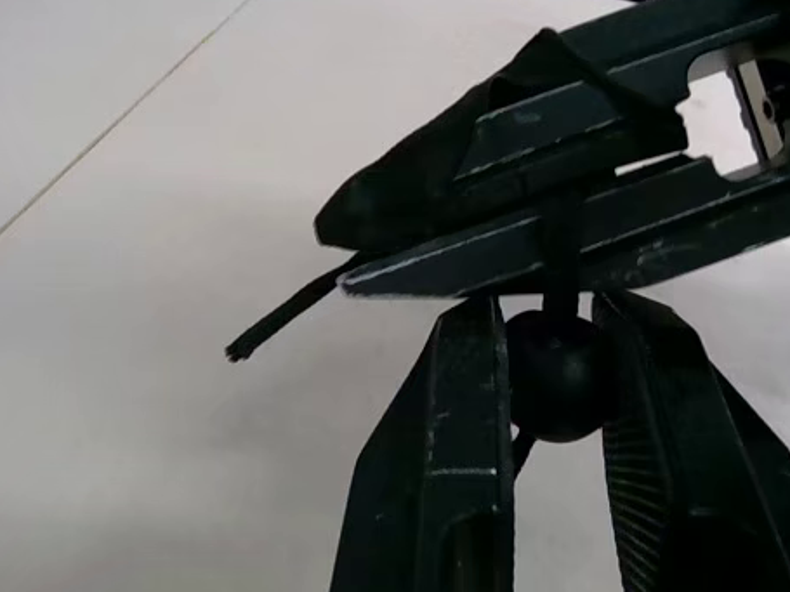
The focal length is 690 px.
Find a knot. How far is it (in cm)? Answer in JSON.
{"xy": [554, 374], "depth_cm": 8.6}
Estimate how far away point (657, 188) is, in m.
0.09
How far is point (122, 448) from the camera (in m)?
0.19
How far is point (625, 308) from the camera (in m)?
0.09
